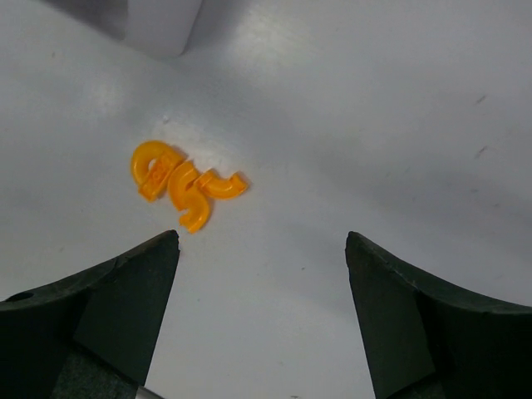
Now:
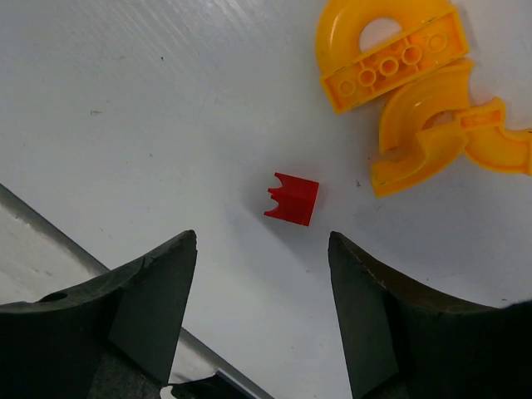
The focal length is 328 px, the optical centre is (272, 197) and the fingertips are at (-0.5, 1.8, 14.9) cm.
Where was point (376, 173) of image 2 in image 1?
[185, 222]
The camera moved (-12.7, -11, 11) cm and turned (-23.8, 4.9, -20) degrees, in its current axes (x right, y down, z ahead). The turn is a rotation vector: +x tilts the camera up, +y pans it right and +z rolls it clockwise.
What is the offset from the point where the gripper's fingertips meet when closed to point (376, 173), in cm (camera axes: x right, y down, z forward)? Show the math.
In image 1: (185, 222)
Lens distortion: small
Without the rotation = (185, 222) rotated by (23.8, -4.9, 20) degrees = (168, 41)
Disparity in x = 168 - 376 = -208 px
Pixels from centre = 168 - 272 = -104 px
Depth = (focal length × move right - pixels from centre × move ahead) / disparity = (328 × (-12.7) - (-104) × 11) / (-208) = (-4165.6 - (-1144)) / (-208) = -3021.6 / (-208) = 14.5 cm
Right of the camera = (x - centre x) × depth / focal length = (376 - 272) × 14.5 / 328 = 4.6 cm
Down from the camera = (y - centre y) × depth / focal length = (173 - 197) × 14.5 / 328 = -1.1 cm
From the fingertips = (right, down, depth) - fingertips = (4.6, -1.1, 14.5) - (-0.5, 1.8, 14.9) = (5.1, -2.9, -0.4) cm
If I closed now, would that point be between the fingertips? no
